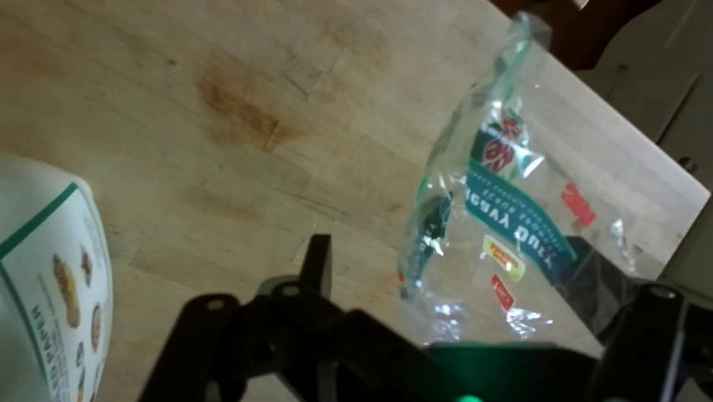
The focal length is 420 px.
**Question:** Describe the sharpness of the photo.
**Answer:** Somewhat soft and blurry.

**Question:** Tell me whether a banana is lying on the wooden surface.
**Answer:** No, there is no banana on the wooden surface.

**Question:** Which has the lower depth value, point <14, 239> or the light-brown wooden counter seen at <194, 181>?
**Answer:** point <14, 239>

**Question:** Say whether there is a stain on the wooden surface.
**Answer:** Yes, a brownish one.

